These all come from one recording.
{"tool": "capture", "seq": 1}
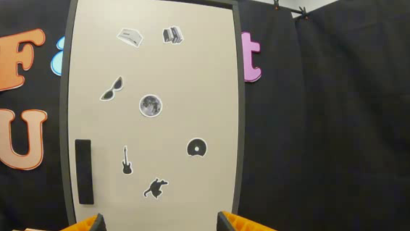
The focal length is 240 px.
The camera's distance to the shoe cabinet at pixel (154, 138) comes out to 445 mm.
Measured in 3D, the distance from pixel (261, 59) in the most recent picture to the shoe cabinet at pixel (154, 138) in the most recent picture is 900 mm.
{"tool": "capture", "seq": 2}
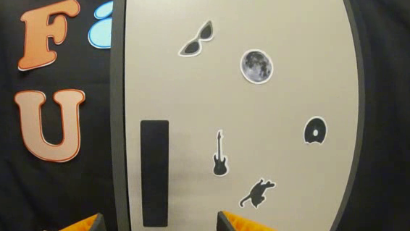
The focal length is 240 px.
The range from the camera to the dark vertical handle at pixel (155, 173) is 247 mm.
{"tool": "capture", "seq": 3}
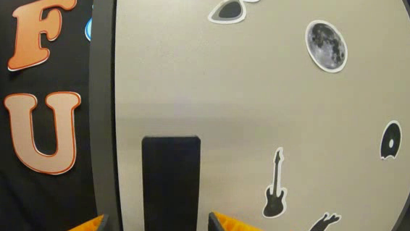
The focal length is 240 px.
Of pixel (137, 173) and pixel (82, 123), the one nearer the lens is pixel (137, 173).
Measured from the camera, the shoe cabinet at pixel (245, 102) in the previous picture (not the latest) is 289 mm away.
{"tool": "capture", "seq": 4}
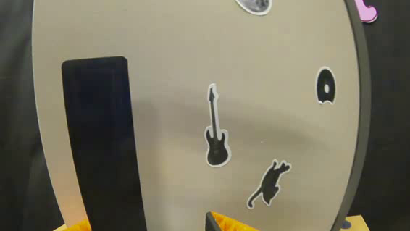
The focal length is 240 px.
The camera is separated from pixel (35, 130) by 928 mm.
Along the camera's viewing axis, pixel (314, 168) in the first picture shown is 1146 mm out.
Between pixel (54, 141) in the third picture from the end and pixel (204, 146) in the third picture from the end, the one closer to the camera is pixel (204, 146) in the third picture from the end.
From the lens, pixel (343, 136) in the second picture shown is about 326 mm away.
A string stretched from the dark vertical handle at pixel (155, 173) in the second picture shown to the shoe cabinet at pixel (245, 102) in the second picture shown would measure 143 mm.
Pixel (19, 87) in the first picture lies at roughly 761 mm from the camera.
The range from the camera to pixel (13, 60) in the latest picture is 798 mm.
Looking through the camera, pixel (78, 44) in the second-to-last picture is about 610 mm away.
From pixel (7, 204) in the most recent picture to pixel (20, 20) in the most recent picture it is 1018 mm.
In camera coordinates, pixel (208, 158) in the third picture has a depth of 158 mm.
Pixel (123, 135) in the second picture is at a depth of 265 mm.
